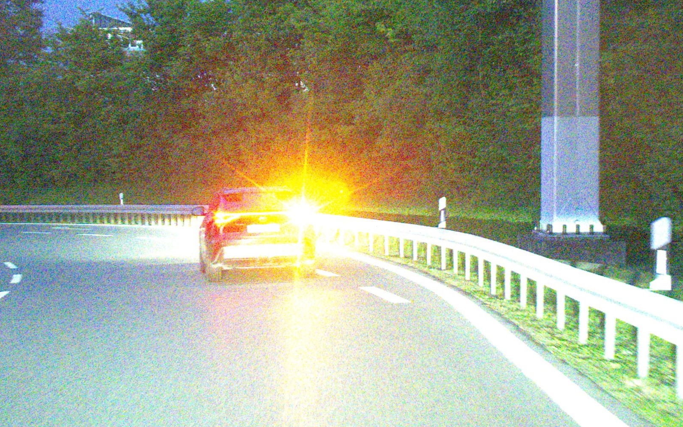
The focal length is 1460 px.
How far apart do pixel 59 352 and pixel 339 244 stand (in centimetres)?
2131

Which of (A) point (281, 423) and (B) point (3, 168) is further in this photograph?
(B) point (3, 168)

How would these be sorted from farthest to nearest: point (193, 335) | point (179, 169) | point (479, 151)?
1. point (179, 169)
2. point (479, 151)
3. point (193, 335)

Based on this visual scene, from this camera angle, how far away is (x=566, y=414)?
10.0 meters

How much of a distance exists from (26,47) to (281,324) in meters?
60.2

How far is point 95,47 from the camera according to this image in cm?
6602

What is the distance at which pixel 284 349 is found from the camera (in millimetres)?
14148

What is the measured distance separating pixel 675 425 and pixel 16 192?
6351 centimetres

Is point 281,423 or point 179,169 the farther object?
point 179,169

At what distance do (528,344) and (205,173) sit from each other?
148 feet

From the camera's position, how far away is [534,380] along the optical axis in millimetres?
11765

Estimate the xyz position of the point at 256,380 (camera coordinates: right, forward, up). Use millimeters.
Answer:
(-689, 11820, -1345)

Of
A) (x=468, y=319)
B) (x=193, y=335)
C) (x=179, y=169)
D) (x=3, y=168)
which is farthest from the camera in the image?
(x=3, y=168)

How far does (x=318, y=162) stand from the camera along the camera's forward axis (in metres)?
49.4

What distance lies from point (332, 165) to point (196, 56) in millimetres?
10449

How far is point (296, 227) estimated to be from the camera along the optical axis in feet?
76.2

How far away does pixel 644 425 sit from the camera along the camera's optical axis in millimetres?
9529

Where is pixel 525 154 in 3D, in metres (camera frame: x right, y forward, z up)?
(4.32, 34.21, 1.37)

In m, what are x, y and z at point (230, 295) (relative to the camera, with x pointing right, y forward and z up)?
(-1.63, 21.38, -1.20)

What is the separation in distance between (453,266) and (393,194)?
16.9 meters

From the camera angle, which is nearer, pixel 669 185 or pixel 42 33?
pixel 669 185

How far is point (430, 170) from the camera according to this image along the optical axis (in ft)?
135

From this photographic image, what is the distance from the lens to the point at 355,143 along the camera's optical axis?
48242 millimetres
